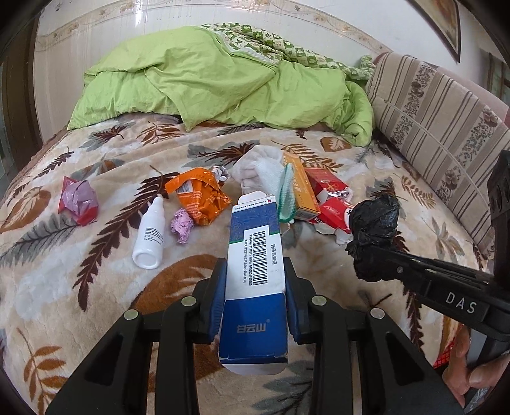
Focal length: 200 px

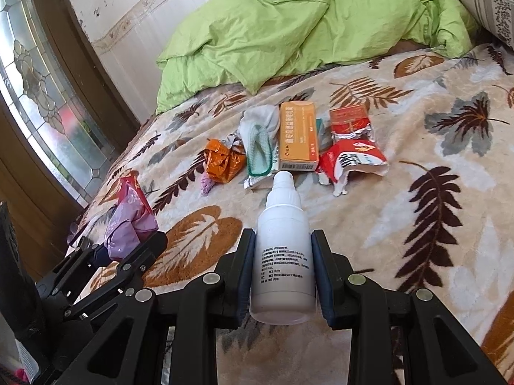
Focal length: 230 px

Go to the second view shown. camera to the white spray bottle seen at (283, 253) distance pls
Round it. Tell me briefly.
It's 10 cm away.
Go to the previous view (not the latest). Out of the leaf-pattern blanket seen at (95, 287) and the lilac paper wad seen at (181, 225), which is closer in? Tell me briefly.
The leaf-pattern blanket is closer to the camera.
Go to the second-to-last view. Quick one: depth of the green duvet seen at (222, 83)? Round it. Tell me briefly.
43 cm from the camera.
